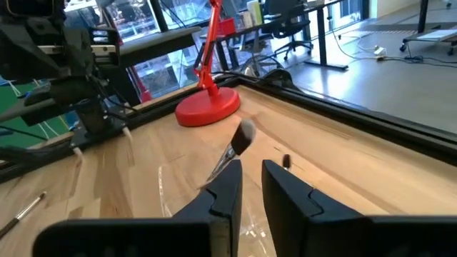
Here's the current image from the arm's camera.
<question>Can you tell me the distance from the gripper's fingers to the black handle seen at column 15, row 220?</question>
<answer>The distance separating the black handle seen at column 15, row 220 from the fingertips is 16.3 inches.</answer>
